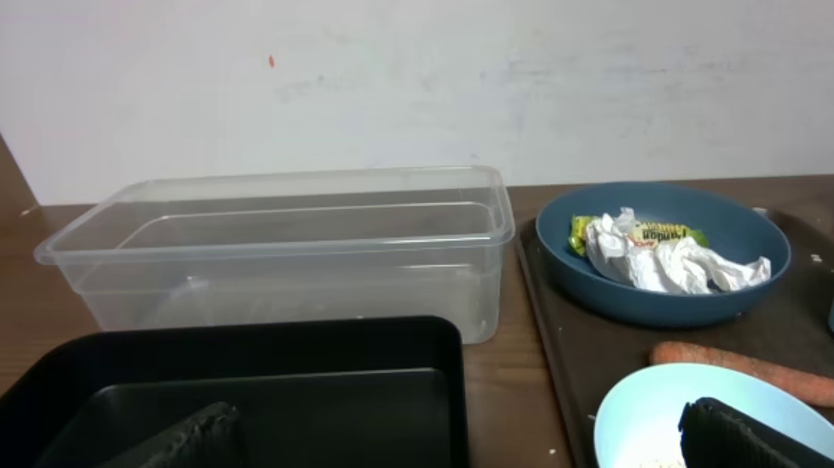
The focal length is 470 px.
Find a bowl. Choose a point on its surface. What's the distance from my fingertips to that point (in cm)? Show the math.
Where the fingertips would meet: at (455, 426), depth ~ 9.5 cm
Bowl: at (746, 236), depth ~ 41.2 cm
Forward = object depth - fingertip depth = 41.2 - 9.5 = 31.7 cm
Right of the fingertips ~ 25.4 cm
Down from the fingertips ~ -5.5 cm
Distance = sqrt(forward**2 + right**2 + down**2) = sqrt(31.7**2 + 25.4**2 + (-5.5)**2) = 41.0 cm
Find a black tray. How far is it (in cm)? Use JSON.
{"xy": [343, 389], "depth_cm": 32.1}
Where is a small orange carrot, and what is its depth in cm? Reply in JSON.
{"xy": [817, 389], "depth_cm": 28.5}
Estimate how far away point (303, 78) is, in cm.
54.6
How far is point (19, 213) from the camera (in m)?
0.601
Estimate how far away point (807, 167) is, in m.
0.614
